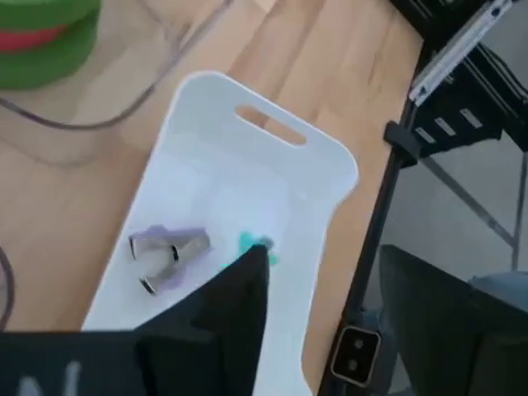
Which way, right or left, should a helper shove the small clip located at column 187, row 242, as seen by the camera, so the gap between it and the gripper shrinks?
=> right
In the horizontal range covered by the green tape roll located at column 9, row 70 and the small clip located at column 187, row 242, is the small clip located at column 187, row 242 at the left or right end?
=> right
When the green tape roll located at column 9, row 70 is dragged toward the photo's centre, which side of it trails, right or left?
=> left
